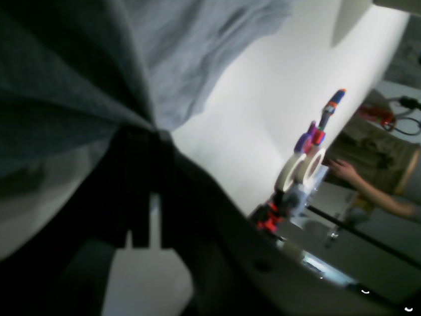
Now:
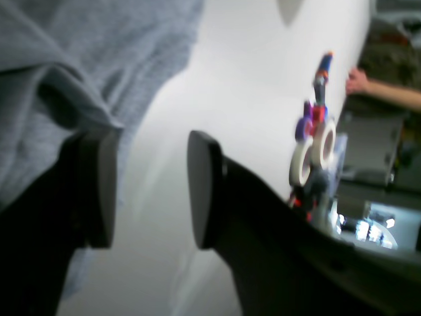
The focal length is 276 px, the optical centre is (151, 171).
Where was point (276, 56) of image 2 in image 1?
[316, 68]
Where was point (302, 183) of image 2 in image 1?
[284, 190]
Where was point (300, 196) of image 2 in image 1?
[277, 202]
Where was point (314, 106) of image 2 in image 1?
[317, 128]
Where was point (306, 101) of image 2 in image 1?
[313, 122]
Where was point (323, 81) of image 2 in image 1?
[331, 110]
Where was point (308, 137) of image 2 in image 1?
[303, 153]
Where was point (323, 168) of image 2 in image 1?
[303, 185]
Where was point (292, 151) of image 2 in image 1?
[287, 159]
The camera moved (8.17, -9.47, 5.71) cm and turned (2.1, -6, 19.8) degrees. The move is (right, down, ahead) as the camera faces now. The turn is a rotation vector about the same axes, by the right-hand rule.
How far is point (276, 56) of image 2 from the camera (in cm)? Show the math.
Match in image 1: (316, 68)
Lens distortion: small
Corrected for the turn = (316, 68) rotated by (-2.1, 6, -19.8) degrees = (308, 16)
Parallax in y = 16 - 56 = -40 px
Pixels from centre = 16 - 171 = -155 px
Depth = (focal length * move down - pixels from centre * move ahead) / parallax = (276 * (-9.47) - (-155) * 5.71) / (-40) = (-2613.72 - (-885.05)) / (-40) = -1728.67 / (-40) = 43.2 cm
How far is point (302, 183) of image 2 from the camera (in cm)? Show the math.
Match in image 1: (284, 190)
Lens distortion: small
Corrected for the turn = (284, 190) rotated by (-2.1, 6, -19.8) degrees = (321, 147)
Parallax in y = 147 - 183 = -36 px
Pixels from centre = 147 - 171 = -24 px
Depth = (focal length * move down - pixels from centre * move ahead) / parallax = (276 * (-9.47) - (-24) * 5.71) / (-36) = (-2613.72 - (-137.04)) / (-36) = -2476.68 / (-36) = 68.8 cm
